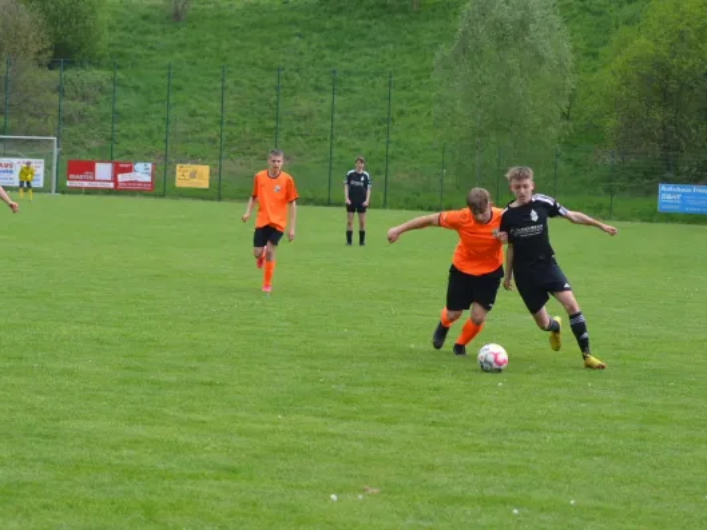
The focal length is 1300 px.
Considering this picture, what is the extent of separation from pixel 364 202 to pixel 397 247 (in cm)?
126

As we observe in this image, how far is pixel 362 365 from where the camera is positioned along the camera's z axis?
35.8 ft

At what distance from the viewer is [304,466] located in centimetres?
710

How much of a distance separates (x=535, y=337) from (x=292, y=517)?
762 centimetres

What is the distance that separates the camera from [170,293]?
1644 centimetres

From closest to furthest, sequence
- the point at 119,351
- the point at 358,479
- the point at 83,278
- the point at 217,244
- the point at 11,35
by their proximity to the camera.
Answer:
the point at 358,479, the point at 119,351, the point at 83,278, the point at 217,244, the point at 11,35

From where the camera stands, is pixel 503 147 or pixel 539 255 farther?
pixel 503 147

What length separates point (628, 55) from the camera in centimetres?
6093

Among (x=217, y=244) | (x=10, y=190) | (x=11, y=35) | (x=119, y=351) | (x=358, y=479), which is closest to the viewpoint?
(x=358, y=479)

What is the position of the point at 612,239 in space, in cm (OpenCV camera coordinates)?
(701, -69, 3507)

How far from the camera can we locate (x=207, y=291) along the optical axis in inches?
663

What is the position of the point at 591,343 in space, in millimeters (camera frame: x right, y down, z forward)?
(2366, 784, 12904)

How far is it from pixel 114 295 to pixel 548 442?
29.2 feet

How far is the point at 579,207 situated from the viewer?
54.7 m

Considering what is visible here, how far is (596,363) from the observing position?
36.3ft

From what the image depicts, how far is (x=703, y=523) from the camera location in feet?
20.4

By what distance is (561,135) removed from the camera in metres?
63.6

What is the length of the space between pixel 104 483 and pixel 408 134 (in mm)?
61268

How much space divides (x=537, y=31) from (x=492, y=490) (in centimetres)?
5616

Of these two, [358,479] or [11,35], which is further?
[11,35]

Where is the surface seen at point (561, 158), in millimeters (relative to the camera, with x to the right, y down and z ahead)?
(9639, -4943, 59990)

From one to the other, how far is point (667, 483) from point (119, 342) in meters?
6.09

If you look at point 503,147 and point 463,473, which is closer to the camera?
point 463,473
